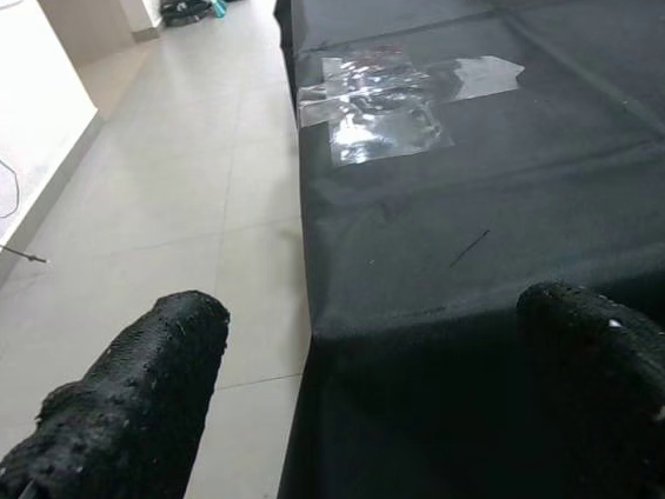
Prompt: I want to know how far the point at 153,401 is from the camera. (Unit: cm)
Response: 7 cm

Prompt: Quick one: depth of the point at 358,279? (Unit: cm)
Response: 22 cm

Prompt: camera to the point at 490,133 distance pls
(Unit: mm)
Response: 297 mm

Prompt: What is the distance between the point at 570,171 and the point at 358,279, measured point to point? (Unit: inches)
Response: 5 in

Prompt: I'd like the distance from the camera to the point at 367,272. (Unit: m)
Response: 0.22 m

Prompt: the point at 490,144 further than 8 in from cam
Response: Yes

